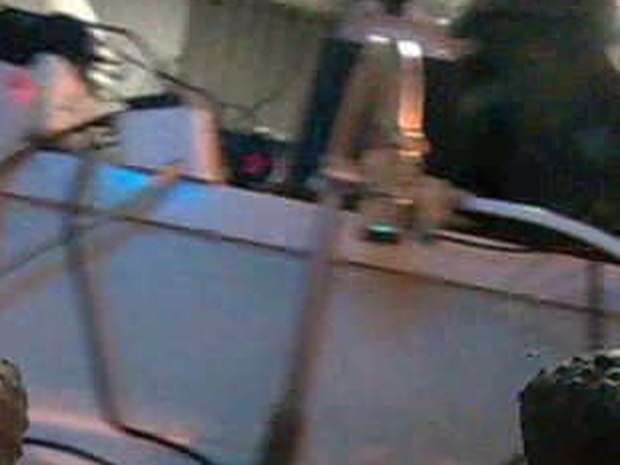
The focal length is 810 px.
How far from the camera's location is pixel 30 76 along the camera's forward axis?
60.6cm

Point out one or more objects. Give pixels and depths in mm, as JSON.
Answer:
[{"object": "faucet", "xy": [371, 146], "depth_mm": 394}]

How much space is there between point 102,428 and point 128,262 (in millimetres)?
132

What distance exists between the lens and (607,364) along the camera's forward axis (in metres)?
0.094

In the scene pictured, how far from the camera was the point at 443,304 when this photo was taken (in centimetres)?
62.3

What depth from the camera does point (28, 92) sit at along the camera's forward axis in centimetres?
60.4

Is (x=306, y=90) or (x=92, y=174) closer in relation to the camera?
(x=92, y=174)

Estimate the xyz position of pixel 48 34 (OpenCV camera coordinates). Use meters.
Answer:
(-0.211, -0.158, 0.641)

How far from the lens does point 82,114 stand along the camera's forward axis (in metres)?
0.627

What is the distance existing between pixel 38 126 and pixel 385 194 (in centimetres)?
32.8

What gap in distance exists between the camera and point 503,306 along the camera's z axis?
24.72 inches

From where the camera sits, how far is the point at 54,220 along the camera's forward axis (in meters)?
0.586

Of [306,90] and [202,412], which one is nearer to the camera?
[202,412]

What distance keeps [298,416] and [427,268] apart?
14.8 centimetres

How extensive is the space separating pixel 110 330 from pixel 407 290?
0.229 metres

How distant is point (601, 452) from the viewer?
0.289ft

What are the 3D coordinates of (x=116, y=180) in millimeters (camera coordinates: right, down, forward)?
(-141, -38, 577)
